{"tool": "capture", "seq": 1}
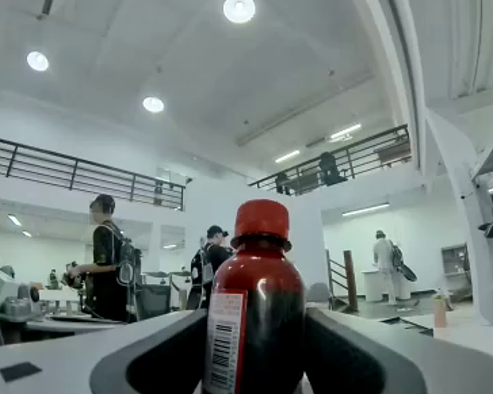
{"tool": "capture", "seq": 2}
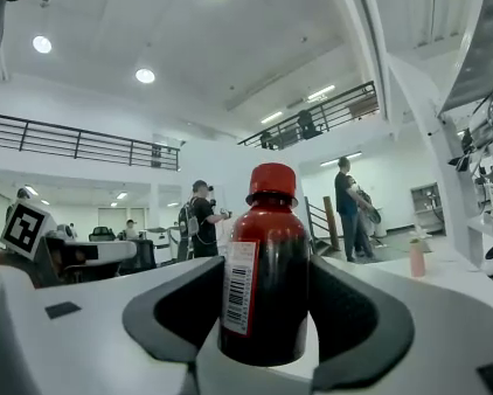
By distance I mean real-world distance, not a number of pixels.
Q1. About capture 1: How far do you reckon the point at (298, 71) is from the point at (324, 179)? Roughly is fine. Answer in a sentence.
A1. Between the point at (298, 71) and the point at (324, 179), the distance is 3.0m.

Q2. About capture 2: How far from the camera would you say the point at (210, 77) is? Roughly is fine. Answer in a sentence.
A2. From the lens, the point at (210, 77) is about 5.2m away.

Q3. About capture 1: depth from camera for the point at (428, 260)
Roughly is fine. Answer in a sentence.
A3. The photo places the point at (428, 260) at a depth of 3.8m.

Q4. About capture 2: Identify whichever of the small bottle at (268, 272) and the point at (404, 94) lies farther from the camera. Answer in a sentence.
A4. For the small bottle at (268, 272) versus the point at (404, 94), the deeper object is the point at (404, 94).

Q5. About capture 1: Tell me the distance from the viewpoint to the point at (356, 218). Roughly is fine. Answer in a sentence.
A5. From the look of it, the point at (356, 218) is 5.1m from the camera.

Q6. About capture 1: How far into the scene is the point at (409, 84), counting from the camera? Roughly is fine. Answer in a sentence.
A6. Looking through the camera, the point at (409, 84) is about 1.6m away.

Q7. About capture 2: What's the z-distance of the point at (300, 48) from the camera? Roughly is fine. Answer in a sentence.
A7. Relative to the camera, the point at (300, 48) sits at a depth of 4.2m.

